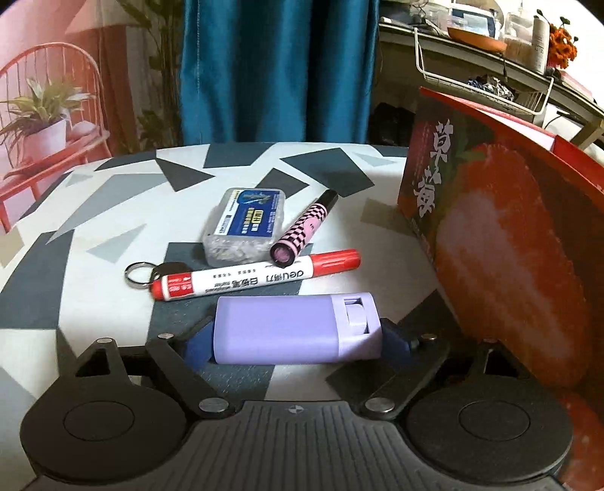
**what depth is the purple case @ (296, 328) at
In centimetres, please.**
12.7 centimetres

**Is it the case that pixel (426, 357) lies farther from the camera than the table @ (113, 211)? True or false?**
false

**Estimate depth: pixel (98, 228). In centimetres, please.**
23.1 centimetres

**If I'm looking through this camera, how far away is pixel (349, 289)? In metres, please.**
0.190 metres

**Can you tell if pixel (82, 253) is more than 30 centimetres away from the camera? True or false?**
false

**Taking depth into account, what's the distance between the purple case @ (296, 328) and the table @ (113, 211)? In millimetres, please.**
247 millimetres

